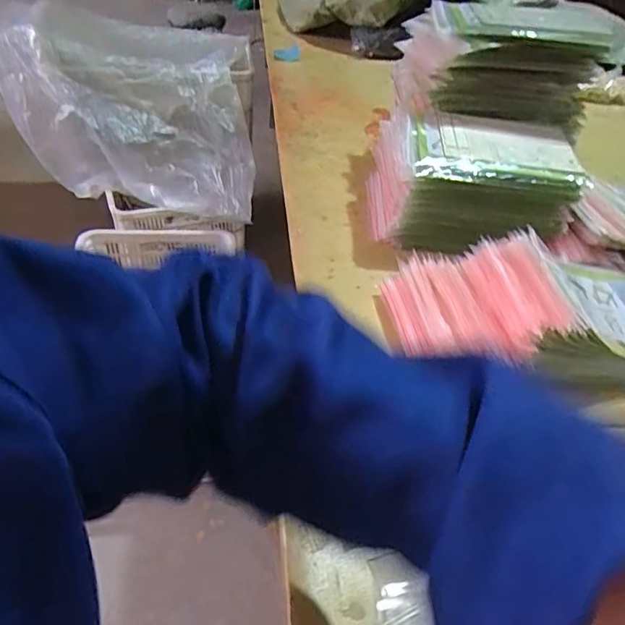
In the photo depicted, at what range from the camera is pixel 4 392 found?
0.587ft

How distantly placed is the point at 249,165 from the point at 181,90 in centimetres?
27.3

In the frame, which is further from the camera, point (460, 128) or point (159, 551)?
point (159, 551)

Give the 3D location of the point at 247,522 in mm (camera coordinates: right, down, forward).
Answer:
(-139, 446, 1089)

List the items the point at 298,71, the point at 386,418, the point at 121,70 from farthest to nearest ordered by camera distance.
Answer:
the point at 121,70 > the point at 298,71 > the point at 386,418

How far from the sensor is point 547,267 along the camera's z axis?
543 millimetres

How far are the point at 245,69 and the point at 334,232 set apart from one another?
36.55 inches

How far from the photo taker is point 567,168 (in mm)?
656

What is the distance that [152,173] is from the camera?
1.42m

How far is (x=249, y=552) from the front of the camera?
3.461 ft

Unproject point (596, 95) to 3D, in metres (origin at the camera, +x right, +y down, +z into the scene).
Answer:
(0.667, -0.510, 1.204)

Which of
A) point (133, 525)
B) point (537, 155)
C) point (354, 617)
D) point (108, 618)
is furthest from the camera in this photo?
point (133, 525)

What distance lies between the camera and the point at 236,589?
3.339ft

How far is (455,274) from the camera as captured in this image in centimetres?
58.9

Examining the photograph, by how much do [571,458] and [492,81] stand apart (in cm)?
66.1

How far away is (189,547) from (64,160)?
3.518 feet

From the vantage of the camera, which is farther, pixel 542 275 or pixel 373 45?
pixel 373 45

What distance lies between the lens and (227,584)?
3.363ft

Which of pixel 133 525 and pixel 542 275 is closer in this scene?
pixel 542 275

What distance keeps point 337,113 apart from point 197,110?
510mm

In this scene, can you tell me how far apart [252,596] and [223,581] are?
6.7cm

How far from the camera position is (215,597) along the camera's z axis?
1014mm

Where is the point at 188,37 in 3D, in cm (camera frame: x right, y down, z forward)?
(-40.8, -90.2, 168.5)
